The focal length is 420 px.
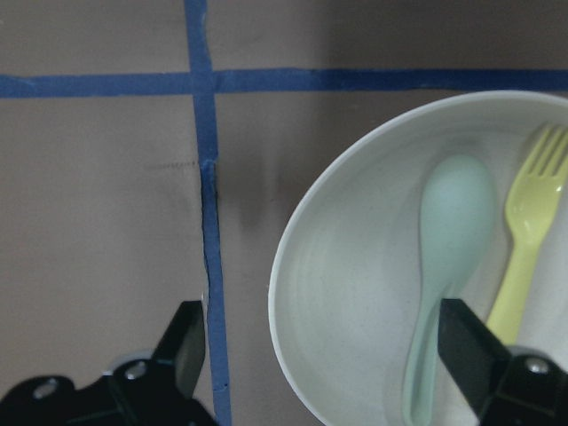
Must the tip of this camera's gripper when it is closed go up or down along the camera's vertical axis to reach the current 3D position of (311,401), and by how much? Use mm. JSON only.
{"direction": "down", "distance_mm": 63}

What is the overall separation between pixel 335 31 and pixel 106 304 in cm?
18.5

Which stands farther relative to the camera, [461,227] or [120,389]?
[461,227]

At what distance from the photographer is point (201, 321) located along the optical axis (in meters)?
0.140

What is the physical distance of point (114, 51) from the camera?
18.9 cm

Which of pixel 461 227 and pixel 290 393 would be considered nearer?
pixel 461 227

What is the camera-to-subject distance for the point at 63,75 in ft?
0.629

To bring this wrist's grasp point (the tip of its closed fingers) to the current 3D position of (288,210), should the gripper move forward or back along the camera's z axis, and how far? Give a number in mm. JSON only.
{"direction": "forward", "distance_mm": 55}

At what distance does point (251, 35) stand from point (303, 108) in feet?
0.132

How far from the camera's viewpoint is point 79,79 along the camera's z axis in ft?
0.631

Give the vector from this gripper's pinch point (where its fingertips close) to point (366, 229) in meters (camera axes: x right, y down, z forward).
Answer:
(0.028, -0.029, 0.059)

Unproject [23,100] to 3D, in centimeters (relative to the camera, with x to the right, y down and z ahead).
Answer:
(-12.6, -5.2, 19.5)

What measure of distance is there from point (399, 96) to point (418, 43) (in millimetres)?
25

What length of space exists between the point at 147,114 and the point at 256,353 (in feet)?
0.475

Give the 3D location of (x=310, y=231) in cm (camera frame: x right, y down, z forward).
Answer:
(1.0, 1.0, 21.7)

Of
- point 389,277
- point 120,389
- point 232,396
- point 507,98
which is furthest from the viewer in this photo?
point 232,396

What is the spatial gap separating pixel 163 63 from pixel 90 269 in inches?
4.52

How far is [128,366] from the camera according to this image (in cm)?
10.0

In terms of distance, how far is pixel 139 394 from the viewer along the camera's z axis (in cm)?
9.2

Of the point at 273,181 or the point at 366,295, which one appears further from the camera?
the point at 366,295

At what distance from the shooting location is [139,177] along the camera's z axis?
20.7 centimetres

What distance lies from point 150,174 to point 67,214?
0.049m

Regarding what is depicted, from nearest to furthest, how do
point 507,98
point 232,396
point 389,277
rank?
point 507,98
point 389,277
point 232,396

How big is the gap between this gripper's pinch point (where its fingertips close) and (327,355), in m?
0.089

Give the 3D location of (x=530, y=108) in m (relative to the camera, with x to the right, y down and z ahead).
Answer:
(0.110, -0.047, 0.190)

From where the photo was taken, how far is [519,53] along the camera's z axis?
0.192 meters

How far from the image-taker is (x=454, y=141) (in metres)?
0.205
